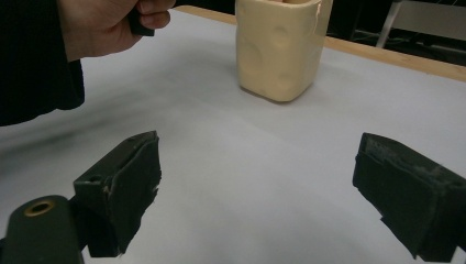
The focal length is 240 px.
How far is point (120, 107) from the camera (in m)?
0.29
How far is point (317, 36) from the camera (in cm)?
24.9
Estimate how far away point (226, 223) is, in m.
0.18
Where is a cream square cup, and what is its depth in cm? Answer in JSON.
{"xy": [281, 26], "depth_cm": 22.3}
